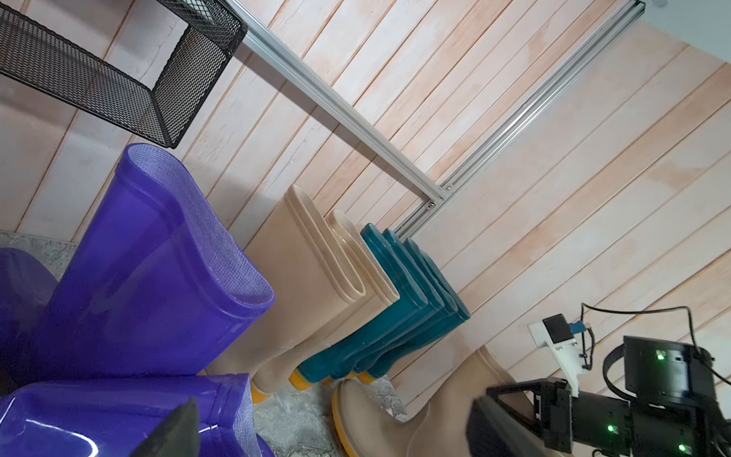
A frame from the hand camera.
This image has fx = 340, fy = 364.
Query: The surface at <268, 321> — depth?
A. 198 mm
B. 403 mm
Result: B. 403 mm
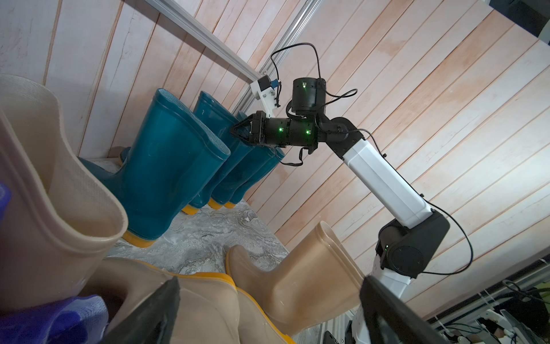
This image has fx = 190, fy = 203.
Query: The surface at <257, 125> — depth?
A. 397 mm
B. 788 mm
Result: A. 397 mm
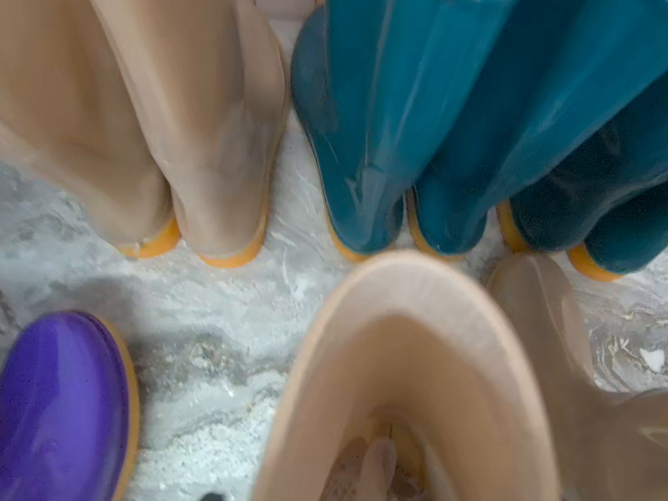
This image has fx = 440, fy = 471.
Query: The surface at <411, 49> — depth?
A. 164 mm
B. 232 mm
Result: A. 164 mm
